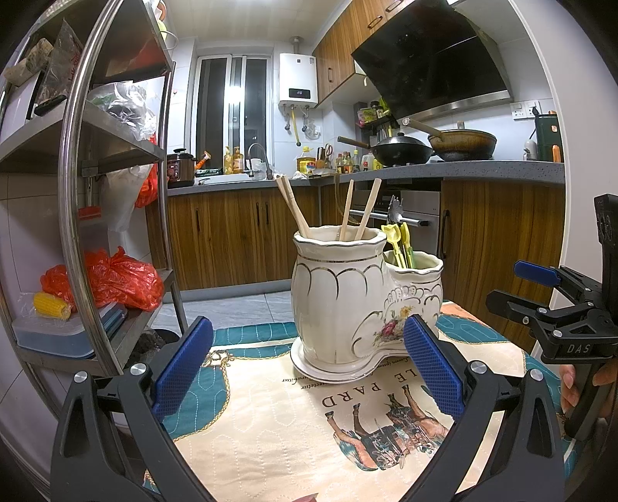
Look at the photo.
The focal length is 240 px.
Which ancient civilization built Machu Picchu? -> The Inca
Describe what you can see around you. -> I'm in a kitchen, with a white ceramic utensil holder standing between my gripper's blue-padded fingers on a patterned cloth. A metal rack with bags and containers is on the left, and wood-fronted cabinets run along the back under a dark counter. Pans sit below a black range hood, and a white water heater hangs on the wall near the window.
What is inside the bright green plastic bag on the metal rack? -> The bright bag there is red, not green.
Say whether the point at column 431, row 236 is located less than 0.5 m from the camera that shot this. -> Nope
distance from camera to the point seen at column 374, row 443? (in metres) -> 0.144 m
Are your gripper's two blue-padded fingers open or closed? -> They are open, with a wide gap between them.
